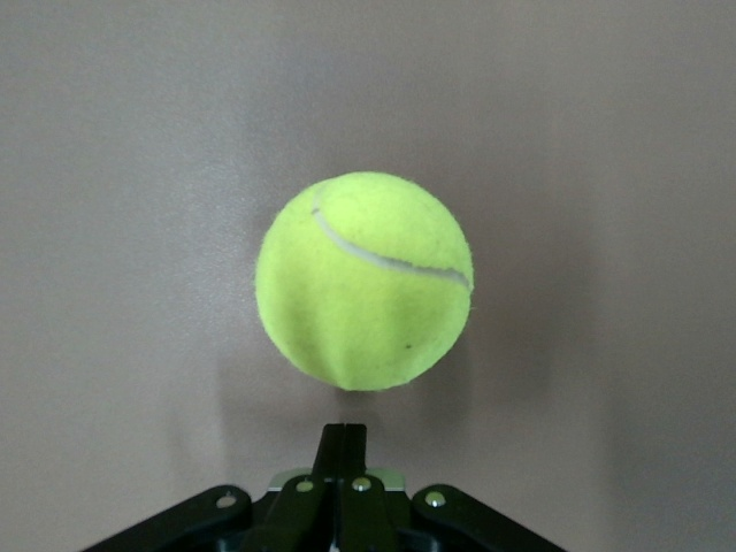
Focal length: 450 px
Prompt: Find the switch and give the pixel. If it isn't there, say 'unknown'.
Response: unknown

